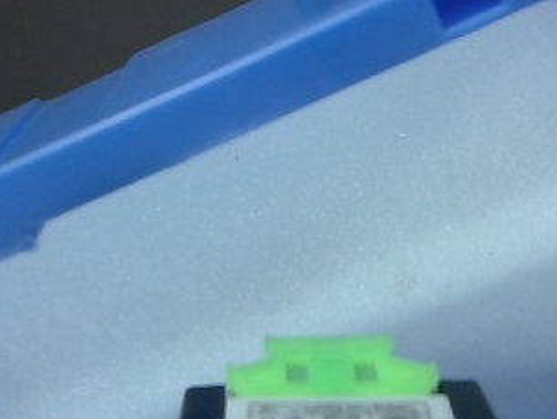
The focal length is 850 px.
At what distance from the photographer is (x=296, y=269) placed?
0.28 m

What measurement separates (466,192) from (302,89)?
14.8 cm

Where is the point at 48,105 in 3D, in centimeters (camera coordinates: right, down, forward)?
(-7.3, -3.3, 26.7)

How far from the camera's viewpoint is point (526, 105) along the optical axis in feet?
0.87

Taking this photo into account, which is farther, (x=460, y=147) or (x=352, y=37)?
(x=460, y=147)

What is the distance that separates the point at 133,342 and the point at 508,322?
125mm

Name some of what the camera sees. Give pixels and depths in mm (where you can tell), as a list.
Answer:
- white foam (320, 210): 274 mm
- blue bin (228, 146)

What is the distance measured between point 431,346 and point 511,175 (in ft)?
0.21

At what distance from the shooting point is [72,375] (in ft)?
0.95

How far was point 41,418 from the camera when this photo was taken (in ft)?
0.96

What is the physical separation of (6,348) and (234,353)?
7.5 cm

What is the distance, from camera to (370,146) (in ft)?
0.88

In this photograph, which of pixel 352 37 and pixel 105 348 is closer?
pixel 352 37

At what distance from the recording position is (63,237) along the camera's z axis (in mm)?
272

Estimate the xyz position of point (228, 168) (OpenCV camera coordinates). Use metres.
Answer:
(-0.016, -0.013, 0.268)

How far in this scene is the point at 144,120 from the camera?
13.9cm

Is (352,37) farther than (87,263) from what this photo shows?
No

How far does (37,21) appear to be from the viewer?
0.873 feet
